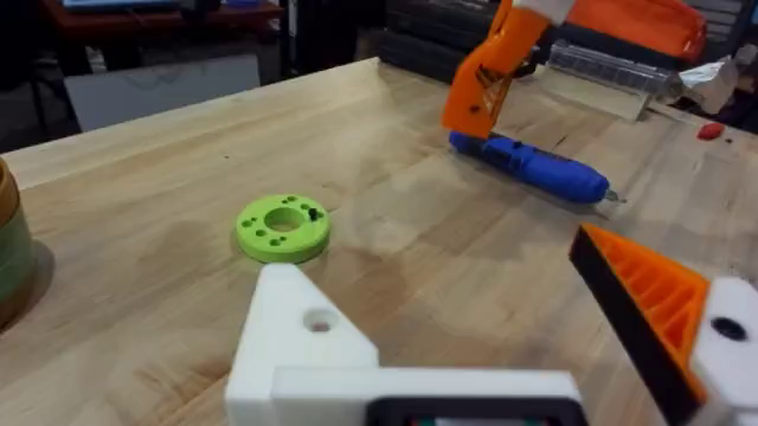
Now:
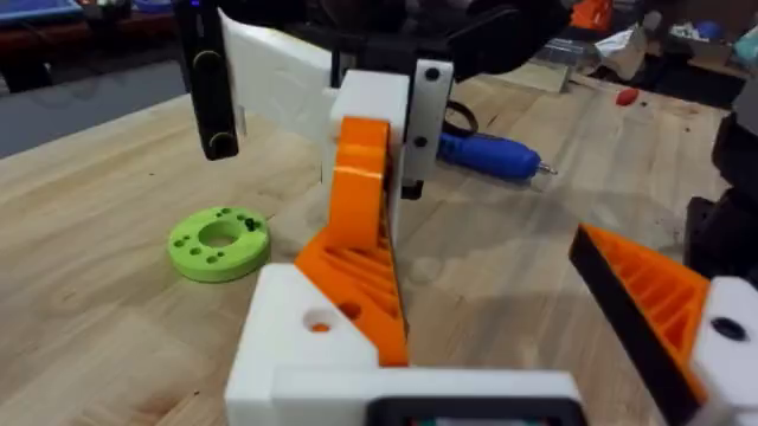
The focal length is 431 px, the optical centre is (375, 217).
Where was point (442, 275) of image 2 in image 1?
[494, 288]
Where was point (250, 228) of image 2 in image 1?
[312, 218]
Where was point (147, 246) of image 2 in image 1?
[216, 223]
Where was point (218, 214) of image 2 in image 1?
[284, 201]
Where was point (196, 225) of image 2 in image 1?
[263, 209]
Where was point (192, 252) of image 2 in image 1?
[257, 233]
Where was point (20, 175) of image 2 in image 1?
[113, 145]
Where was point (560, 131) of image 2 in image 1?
[633, 160]
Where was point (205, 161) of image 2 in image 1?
[276, 150]
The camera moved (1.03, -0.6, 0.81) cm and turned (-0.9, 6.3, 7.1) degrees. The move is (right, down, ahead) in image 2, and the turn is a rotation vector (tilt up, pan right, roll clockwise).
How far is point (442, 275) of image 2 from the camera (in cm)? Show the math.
In image 1: (494, 288)
Lens distortion: small
With the camera's turn undone = (494, 288) rotated by (0.9, -6.3, -7.1) degrees = (451, 267)
Disparity in x = 451 - 442 = 9 px, too small to triangulate
Estimated depth: about 40.2 cm
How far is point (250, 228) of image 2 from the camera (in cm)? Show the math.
In image 1: (312, 218)
Lens distortion: small
With the camera's turn undone = (312, 218) rotated by (0.9, -6.3, -7.1) degrees = (263, 222)
Disparity in x = 263 - 250 = 13 px
Pixels from centre = 263 - 375 = -112 px
Depth = (focal length * move right - pixels from centre * move ahead) / disparity = (431 * 1.03 - (-112) * 0.81) / 13 = (443.93 - (-90.72)) / 13 = 534.65 / 13 = 41.1 cm
